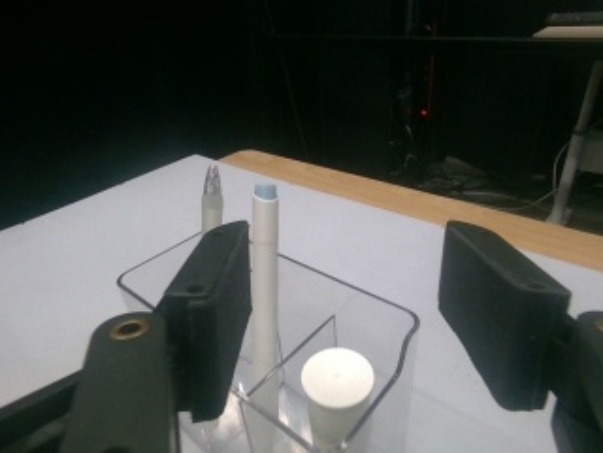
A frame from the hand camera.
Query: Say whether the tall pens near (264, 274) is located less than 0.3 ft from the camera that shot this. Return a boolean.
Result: false
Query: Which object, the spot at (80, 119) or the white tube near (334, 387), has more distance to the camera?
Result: Farther: the spot at (80, 119)
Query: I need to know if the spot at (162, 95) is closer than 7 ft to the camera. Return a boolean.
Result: true
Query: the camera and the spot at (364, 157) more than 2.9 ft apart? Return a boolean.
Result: true
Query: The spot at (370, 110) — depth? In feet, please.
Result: It's roughly 5 ft from the lens.
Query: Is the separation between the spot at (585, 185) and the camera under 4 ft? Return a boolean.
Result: false
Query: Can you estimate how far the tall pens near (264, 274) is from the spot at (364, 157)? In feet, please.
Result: About 5 ft apart.
